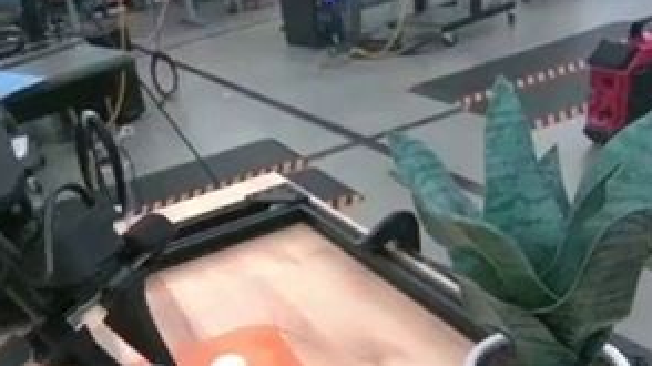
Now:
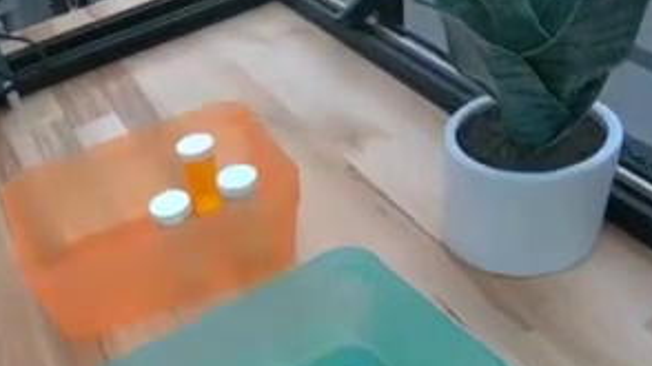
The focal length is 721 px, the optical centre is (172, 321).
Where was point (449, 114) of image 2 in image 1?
[466, 341]
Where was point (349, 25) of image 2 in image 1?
[370, 250]
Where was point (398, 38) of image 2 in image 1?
[415, 264]
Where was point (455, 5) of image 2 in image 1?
[465, 260]
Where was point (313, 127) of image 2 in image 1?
[339, 346]
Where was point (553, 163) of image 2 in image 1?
out of view
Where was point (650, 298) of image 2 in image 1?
out of view
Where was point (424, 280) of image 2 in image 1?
out of view
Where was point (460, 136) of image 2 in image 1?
out of view
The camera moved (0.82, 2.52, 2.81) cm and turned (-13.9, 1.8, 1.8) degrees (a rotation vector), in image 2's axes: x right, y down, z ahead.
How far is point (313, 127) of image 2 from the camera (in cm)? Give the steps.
In image 1: (339, 346)
Lens distortion: small
With the camera's turn undone = (339, 346) rotated by (13.9, -1.8, -1.8) degrees = (317, 164)
Parallax in y = 164 - 127 = 37 px
Pixels from centre = 164 - 321 = -157 px
Depth = (focal length * move down - pixels from centre * move ahead) / parallax = (721 * 2.52 - (-157) * 2.81) / 37 = (1816.92 - (-441.17)) / 37 = 2258.09 / 37 = 61.0 cm
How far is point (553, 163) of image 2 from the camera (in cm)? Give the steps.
In image 1: out of view, so can't triangulate
Depth by eye: about 40.2 cm
